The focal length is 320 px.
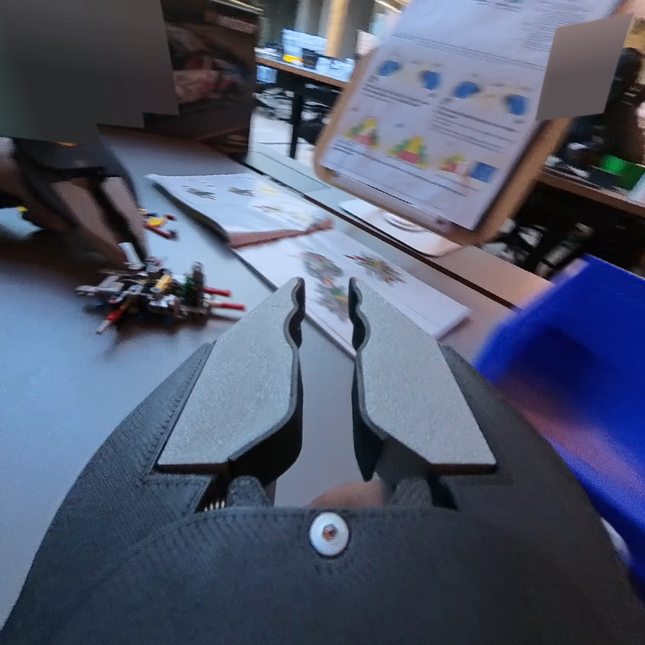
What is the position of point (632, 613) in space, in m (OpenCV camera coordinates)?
(0.044, 0.041, 0.046)

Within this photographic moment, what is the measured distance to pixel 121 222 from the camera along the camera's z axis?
0.34 metres

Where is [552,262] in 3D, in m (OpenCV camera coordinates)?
(1.340, -0.358, 1.842)

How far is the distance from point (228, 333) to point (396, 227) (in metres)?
0.56

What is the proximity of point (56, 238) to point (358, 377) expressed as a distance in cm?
43.2

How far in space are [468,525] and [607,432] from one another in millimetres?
360

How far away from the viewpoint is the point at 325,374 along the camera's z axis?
0.959ft

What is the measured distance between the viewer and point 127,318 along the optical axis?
297 mm

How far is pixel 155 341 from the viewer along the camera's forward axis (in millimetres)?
283

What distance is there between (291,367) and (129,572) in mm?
50

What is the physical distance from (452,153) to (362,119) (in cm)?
16.3

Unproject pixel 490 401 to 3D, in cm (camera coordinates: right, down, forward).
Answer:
(4.0, 1.9, 7.7)

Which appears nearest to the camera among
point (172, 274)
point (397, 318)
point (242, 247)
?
point (397, 318)

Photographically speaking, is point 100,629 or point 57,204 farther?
point 57,204

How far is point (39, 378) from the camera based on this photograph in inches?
9.31

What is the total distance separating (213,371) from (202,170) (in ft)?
2.18

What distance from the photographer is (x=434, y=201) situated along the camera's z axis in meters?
0.47

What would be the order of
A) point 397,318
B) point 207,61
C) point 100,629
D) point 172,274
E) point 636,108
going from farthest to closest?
1. point 636,108
2. point 207,61
3. point 172,274
4. point 397,318
5. point 100,629

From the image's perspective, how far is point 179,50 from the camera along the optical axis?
0.66 meters

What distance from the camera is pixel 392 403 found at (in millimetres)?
77

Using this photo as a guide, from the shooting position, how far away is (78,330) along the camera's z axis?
0.904 ft

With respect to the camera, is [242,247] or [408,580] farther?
[242,247]

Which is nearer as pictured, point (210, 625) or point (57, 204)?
point (210, 625)
